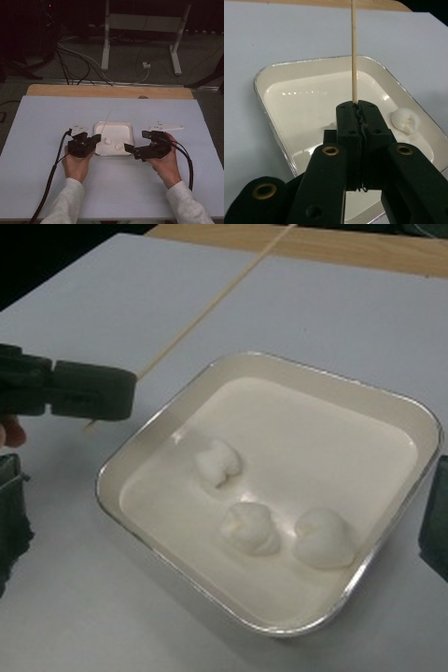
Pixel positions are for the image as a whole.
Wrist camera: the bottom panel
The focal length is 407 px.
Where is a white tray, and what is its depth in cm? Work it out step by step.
Location: (396, 424)
Edge pixels: (188, 581), (343, 377)
Apparent size = √((343 - 188)² + (581 - 377)²) = 256 px
Real size ≈ 14.9 cm
Distance = focal length · real size / apparent size = 407 · 14.9 / 256 = 23.7 cm
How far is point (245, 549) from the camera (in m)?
0.202
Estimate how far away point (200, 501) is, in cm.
23.3
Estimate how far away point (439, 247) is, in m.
0.367
